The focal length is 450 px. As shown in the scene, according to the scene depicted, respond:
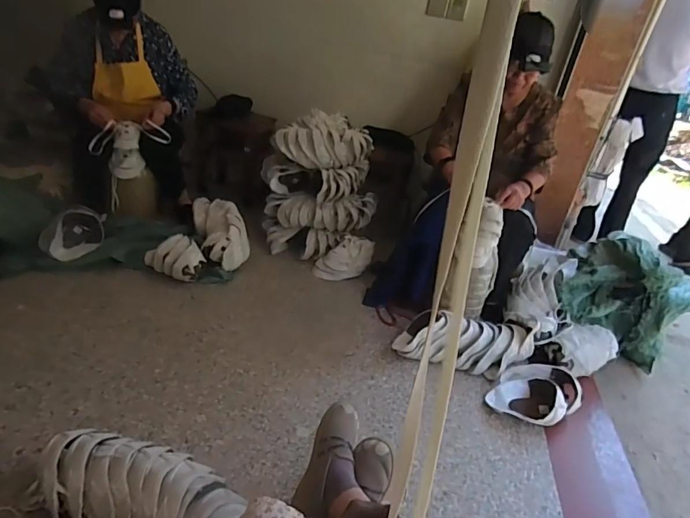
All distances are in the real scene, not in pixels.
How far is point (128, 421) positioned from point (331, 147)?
127.0 cm

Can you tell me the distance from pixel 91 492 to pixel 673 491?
1.397 m

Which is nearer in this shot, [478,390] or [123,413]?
[123,413]

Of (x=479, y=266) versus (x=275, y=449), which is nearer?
(x=275, y=449)

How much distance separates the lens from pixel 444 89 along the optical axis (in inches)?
90.58

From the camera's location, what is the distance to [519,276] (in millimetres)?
1713

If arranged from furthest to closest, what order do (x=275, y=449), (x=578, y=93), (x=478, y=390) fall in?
(x=578, y=93), (x=478, y=390), (x=275, y=449)

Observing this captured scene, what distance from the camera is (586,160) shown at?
2209mm

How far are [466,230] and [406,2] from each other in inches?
55.74

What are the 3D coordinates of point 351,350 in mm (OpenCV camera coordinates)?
(19, 292, 1439)

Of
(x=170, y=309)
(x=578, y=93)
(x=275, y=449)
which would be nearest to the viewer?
(x=275, y=449)

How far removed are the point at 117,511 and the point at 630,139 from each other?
2473 millimetres

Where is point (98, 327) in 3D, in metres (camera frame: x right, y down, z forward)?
(-0.752, 0.209, 1.369)

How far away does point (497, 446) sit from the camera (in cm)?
118.8

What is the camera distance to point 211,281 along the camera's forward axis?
5.465ft

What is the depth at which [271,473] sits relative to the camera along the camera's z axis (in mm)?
1013

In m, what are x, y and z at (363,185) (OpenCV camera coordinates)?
(0.087, -0.343, 2.090)

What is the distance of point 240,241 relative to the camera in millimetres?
1739

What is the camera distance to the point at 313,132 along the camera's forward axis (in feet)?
6.125

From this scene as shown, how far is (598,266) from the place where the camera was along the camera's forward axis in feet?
5.664

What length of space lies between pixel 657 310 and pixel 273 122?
1.959 m

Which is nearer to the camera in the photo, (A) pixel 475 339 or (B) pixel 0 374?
(B) pixel 0 374

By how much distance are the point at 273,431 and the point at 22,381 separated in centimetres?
65.4
